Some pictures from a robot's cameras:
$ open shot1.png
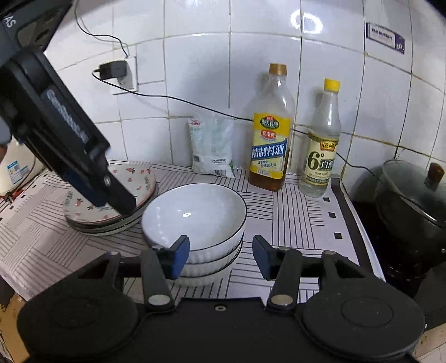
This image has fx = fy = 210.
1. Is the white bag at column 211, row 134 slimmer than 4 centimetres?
Nope.
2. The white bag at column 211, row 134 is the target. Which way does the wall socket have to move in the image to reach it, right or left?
right
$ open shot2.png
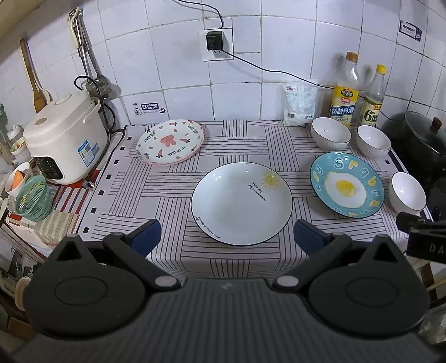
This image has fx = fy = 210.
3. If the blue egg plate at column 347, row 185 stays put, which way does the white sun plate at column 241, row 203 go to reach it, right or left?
right
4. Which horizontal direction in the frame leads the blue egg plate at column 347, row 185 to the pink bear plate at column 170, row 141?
left
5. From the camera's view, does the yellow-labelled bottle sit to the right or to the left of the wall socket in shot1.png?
right
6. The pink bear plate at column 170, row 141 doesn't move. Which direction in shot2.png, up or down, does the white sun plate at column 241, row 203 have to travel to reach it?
up
